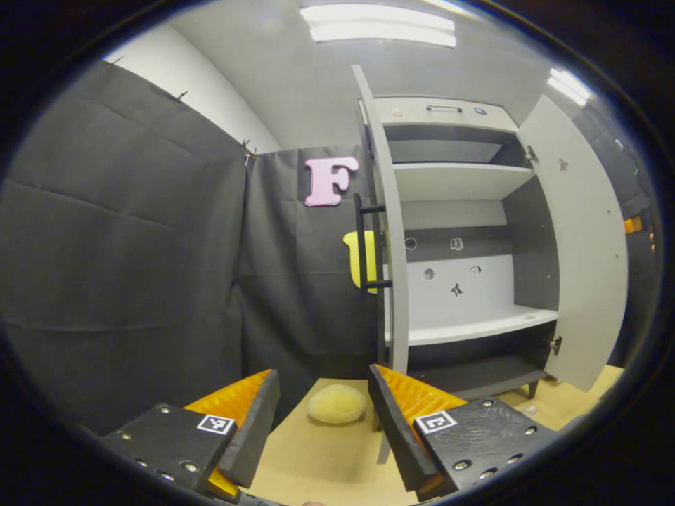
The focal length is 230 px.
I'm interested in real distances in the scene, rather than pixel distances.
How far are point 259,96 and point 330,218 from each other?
1983 mm

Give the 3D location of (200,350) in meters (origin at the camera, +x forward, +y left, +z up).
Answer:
(0.690, 0.538, -0.439)

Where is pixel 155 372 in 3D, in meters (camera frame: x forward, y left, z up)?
(0.471, 0.620, -0.468)

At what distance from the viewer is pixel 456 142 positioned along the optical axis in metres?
0.584

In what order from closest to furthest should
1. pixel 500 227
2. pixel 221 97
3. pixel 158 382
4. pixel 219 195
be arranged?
pixel 158 382 < pixel 500 227 < pixel 219 195 < pixel 221 97

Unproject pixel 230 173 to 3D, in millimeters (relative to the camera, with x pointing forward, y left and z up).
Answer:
(1047, 568, 494)

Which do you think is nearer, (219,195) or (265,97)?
(219,195)

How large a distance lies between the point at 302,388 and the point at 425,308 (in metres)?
0.719

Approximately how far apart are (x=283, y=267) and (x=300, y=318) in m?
0.277

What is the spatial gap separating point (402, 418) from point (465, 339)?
1.523ft

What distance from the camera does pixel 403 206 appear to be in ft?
2.540

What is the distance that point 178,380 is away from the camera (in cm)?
54.2

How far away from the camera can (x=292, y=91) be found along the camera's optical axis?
1686 millimetres

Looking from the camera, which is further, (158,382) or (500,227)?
(500,227)

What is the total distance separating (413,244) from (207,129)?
1.165 metres

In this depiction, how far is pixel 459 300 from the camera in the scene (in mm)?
701

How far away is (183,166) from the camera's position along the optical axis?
0.728 m

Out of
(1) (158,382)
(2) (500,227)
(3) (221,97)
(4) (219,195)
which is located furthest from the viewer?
(3) (221,97)

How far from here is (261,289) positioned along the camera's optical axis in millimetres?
1000

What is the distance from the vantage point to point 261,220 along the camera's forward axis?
1.065 metres

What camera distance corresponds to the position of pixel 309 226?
103.0cm

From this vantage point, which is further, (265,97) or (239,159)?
(265,97)

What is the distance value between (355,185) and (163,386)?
1.303m
